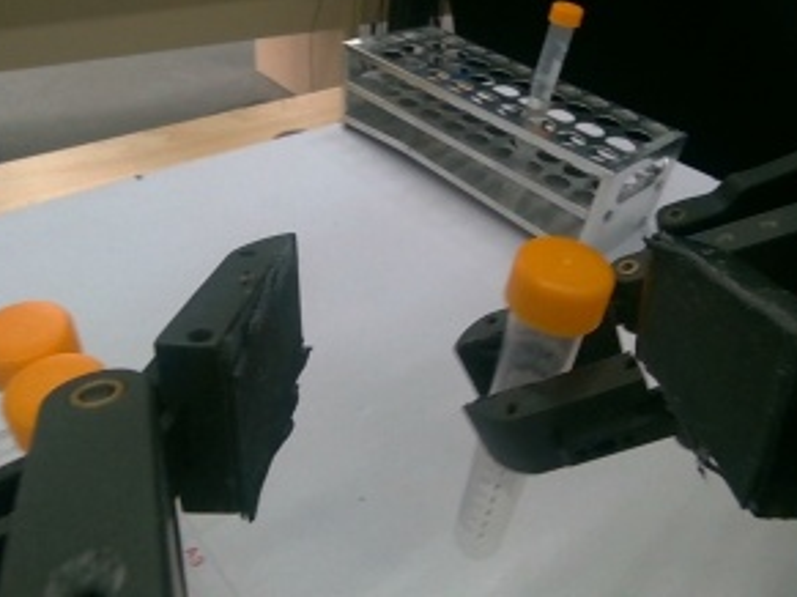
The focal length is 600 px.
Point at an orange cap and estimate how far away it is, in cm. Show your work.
Position in the image: (562, 280)
Edge pixels: (514, 270), (607, 302)
Span in pixels = sqrt((607 - 514)^2 + (302 - 270)^2) = 98 px
Real span ≈ 1.9 cm
Distance = focal length * real span / span in pixels = 600 * 1.9 / 98 = 11.6 cm
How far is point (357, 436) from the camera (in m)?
0.268
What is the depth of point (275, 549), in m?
0.224
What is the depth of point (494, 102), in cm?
40.7
